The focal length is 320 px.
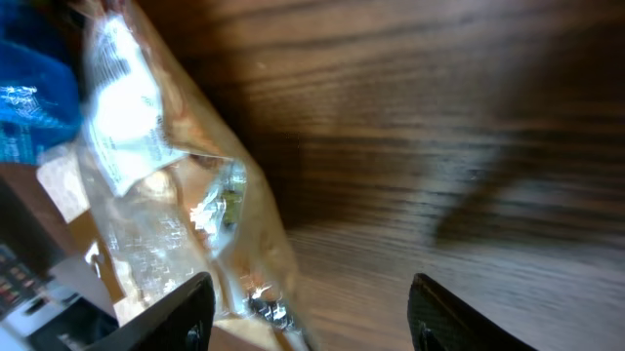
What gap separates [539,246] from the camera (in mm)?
84

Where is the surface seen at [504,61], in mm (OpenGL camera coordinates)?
(41, 24, -66)

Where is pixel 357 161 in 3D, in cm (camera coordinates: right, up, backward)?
(1.5, 0.4, -10.0)

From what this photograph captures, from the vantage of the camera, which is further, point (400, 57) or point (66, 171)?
point (66, 171)

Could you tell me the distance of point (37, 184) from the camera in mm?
333

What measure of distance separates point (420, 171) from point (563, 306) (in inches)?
2.20

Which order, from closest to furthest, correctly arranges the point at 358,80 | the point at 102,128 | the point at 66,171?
the point at 358,80 < the point at 102,128 < the point at 66,171

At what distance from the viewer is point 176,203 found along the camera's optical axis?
10.2cm

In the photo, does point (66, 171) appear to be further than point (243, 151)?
Yes

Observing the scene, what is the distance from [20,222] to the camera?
0.441 m

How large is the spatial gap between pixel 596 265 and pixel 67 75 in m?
0.166

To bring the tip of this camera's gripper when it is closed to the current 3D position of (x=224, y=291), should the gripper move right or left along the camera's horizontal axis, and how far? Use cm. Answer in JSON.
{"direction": "left", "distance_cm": 2.9}

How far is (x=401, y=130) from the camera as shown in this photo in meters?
0.087

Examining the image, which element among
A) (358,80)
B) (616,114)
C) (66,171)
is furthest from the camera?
(66,171)

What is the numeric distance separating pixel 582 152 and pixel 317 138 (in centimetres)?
6.7

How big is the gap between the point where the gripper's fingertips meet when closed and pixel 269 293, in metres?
0.022

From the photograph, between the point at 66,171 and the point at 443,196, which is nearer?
the point at 443,196

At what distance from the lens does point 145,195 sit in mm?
107

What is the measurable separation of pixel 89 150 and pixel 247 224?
0.068m

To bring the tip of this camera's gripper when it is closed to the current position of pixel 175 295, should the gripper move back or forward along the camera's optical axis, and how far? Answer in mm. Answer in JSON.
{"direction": "back", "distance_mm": 18}

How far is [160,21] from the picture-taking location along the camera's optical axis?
112 millimetres

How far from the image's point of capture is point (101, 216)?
5.42 inches

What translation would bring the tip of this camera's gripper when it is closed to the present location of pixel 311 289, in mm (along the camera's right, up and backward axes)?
(1, -21, -60)

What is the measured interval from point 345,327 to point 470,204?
0.331 feet

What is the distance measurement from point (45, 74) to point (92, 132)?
2.2 centimetres

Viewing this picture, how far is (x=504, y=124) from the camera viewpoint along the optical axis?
7.3 cm

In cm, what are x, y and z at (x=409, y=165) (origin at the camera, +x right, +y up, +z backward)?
(2.9, 0.3, -9.1)
